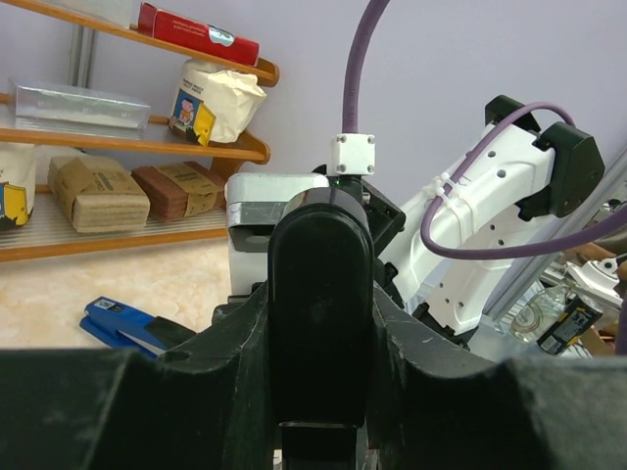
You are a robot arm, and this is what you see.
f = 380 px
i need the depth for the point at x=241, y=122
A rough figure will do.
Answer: 65 cm.
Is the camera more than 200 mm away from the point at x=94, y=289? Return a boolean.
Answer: True
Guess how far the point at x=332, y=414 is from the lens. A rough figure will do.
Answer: 11 cm.
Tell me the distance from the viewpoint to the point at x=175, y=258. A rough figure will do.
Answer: 62 cm.
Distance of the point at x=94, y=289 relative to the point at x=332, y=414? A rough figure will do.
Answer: 50 cm.
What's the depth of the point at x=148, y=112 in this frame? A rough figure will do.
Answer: 59 cm.
